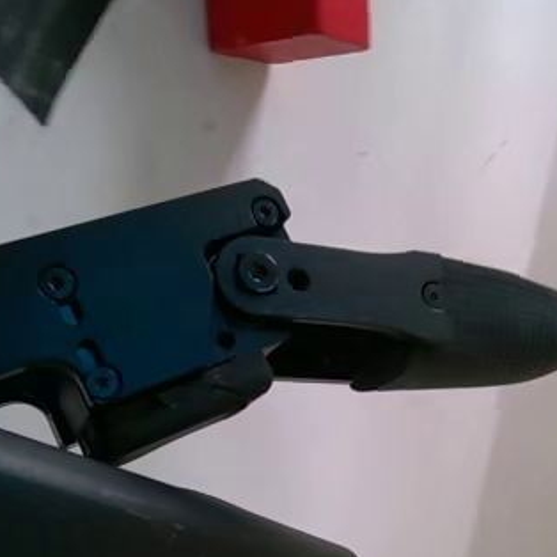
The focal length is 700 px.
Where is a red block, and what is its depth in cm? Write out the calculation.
Position in the image: (284, 6)
Opposite edges: (206, 9), (369, 9)
Size in the image = 369 - 206 = 163 px
True size: about 5.8 cm
Depth = focal length * true size / size in the image = 700 * 5.8 / 163 = 24.9 cm
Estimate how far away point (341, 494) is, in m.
0.384
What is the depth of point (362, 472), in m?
0.406
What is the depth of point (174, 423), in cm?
8.7
